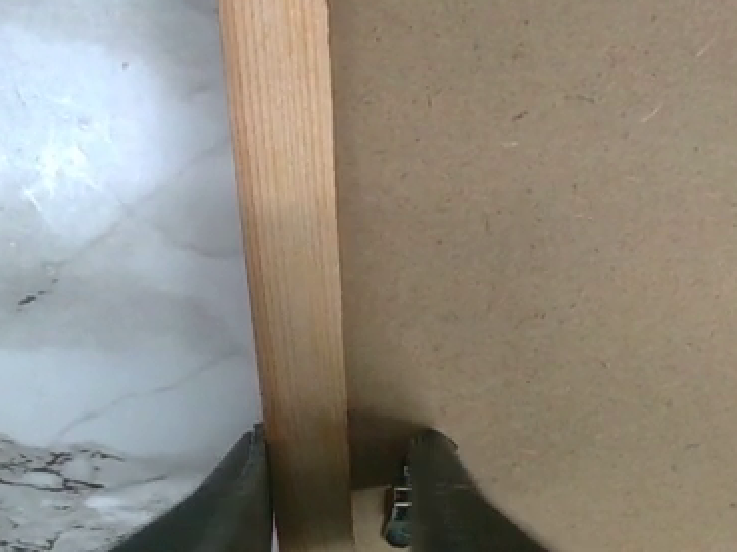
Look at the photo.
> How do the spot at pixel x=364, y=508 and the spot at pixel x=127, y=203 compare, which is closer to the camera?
the spot at pixel x=127, y=203
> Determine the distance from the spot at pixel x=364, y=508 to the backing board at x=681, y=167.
~9.0 centimetres
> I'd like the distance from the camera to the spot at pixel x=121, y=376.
~14.5 centimetres
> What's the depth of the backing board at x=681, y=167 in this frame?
~13.8 centimetres
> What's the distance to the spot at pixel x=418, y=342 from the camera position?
~14.7 centimetres
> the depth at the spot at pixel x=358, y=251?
~13.9 centimetres
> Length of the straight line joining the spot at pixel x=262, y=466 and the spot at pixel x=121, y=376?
~3.9 centimetres
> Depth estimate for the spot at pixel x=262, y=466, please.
~12.2 centimetres
